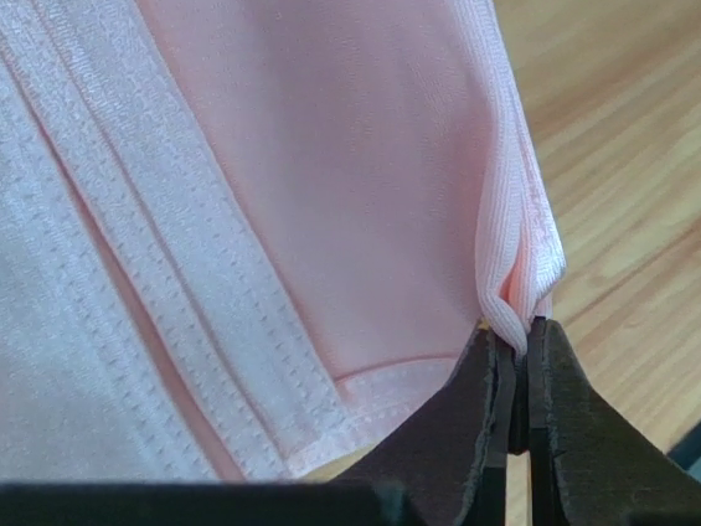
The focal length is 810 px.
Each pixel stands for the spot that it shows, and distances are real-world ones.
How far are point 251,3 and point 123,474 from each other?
95 millimetres

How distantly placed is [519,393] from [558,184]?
10.9 cm

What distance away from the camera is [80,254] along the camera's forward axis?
0.521 ft

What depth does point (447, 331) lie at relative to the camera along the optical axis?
0.599ft

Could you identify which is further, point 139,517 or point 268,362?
point 268,362

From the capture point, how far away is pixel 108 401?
0.548 ft

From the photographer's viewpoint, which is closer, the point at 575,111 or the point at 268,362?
the point at 268,362

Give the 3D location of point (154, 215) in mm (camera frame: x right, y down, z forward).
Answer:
(-36, -9, 163)

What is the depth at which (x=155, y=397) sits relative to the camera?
171mm

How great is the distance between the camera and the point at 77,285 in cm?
16.0

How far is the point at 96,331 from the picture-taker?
16.3 cm

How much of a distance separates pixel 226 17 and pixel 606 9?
96 millimetres

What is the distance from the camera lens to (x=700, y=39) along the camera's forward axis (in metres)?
0.213

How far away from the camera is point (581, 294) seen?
21.6 centimetres

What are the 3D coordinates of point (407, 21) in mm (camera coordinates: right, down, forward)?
(12, -49, 164)

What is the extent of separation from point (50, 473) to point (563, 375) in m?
0.104

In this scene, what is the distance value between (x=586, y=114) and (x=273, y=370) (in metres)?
0.100

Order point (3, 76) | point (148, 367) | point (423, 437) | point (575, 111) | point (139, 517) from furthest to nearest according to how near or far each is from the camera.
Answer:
1. point (575, 111)
2. point (148, 367)
3. point (3, 76)
4. point (423, 437)
5. point (139, 517)

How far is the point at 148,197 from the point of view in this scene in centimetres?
16.2

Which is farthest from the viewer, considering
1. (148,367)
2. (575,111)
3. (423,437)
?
(575,111)

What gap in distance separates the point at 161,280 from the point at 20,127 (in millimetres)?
37

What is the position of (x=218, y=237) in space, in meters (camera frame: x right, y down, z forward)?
(-0.025, -0.005, 0.170)

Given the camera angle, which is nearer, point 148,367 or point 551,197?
point 148,367
